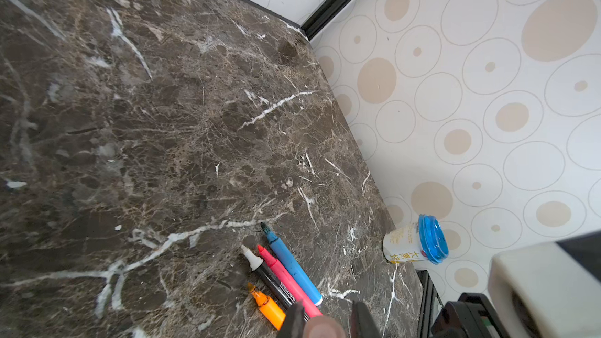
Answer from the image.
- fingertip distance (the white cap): 17 cm
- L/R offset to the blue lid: right: 20 cm
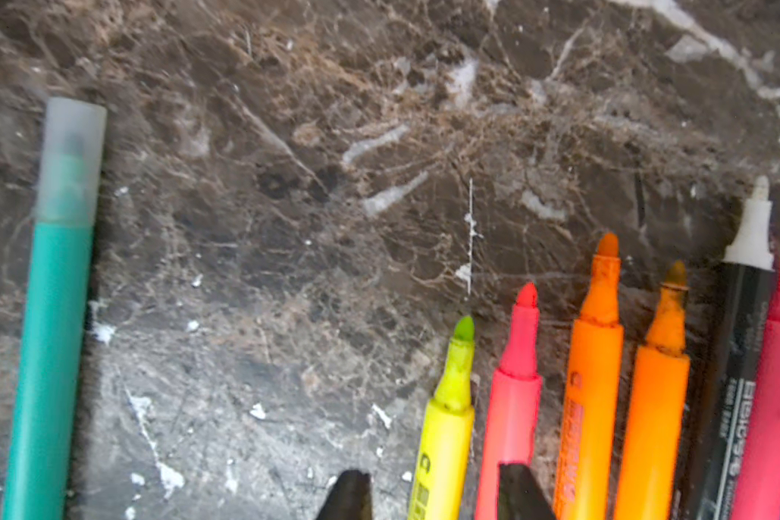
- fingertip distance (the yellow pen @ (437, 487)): 6 cm
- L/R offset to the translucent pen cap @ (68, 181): left: 11 cm
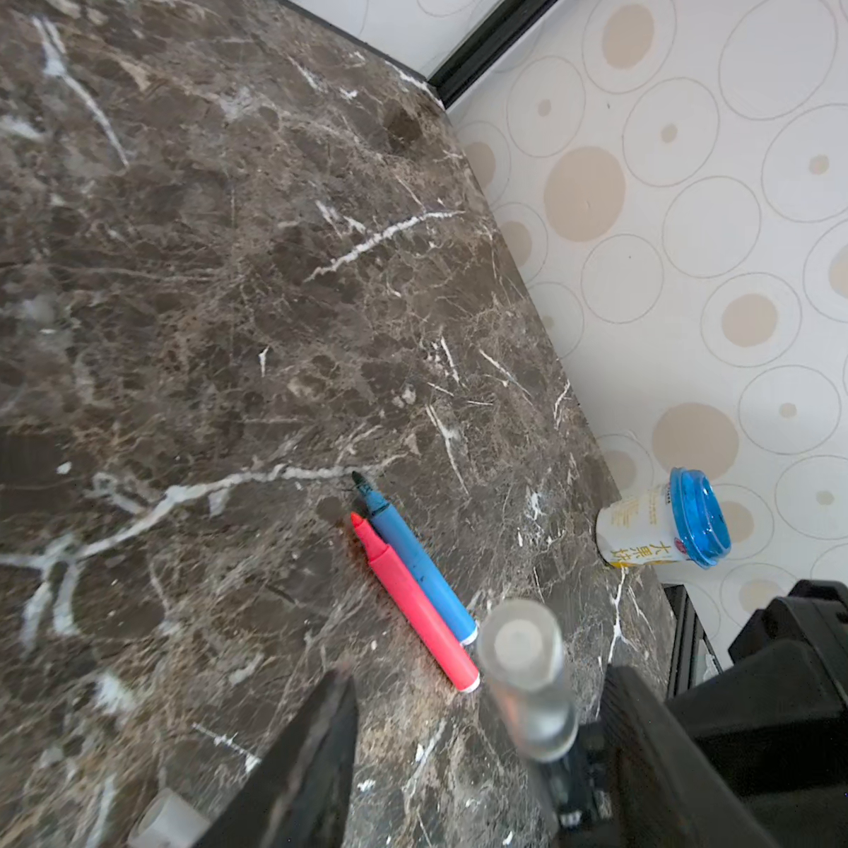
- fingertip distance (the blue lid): 41 cm
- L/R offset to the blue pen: left: 5 cm
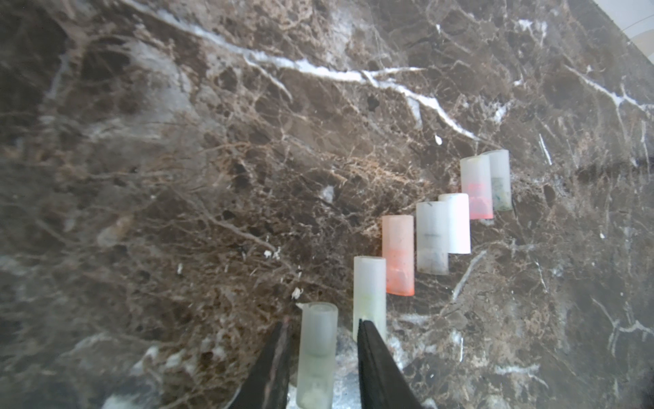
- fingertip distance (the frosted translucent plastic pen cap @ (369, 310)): 2 cm
